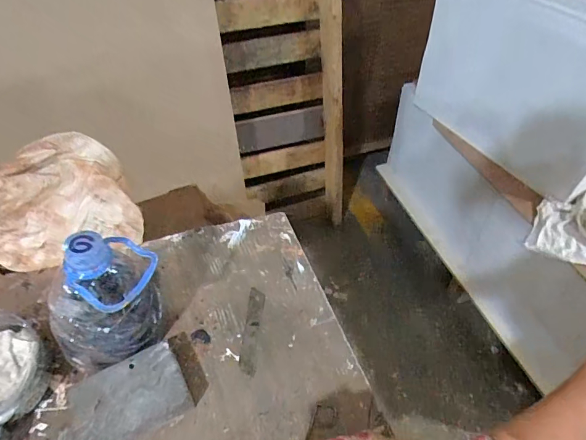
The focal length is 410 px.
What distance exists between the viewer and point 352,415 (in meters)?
0.380

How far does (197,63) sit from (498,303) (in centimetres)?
109.6

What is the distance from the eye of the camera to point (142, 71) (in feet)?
3.820

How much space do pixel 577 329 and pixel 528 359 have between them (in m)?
0.154

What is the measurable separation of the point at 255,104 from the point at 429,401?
1.108 meters

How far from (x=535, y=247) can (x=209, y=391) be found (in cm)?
91.1

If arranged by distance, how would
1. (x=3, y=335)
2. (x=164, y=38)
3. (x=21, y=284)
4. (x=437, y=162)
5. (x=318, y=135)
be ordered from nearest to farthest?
(x=3, y=335), (x=21, y=284), (x=164, y=38), (x=437, y=162), (x=318, y=135)

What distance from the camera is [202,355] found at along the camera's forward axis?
421 mm

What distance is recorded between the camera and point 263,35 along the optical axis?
1.275 metres

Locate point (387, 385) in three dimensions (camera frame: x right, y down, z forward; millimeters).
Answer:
(306, 535, 1312)

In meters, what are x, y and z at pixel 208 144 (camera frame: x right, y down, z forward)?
(-0.284, -0.253, 1.375)

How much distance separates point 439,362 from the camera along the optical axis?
4.467 feet

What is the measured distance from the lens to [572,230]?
1003mm

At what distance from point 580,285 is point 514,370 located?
40.2cm

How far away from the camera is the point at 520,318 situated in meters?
1.140

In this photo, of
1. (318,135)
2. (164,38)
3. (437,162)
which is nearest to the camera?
(164,38)

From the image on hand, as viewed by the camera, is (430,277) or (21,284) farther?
(430,277)

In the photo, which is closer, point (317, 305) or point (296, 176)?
point (317, 305)

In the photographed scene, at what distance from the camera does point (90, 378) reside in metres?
0.386

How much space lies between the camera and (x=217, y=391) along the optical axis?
397 millimetres

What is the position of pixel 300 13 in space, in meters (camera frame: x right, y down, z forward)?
(0.023, -0.614, 1.215)

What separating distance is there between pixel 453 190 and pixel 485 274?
36.6 cm

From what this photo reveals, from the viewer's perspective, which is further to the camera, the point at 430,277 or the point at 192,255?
the point at 430,277
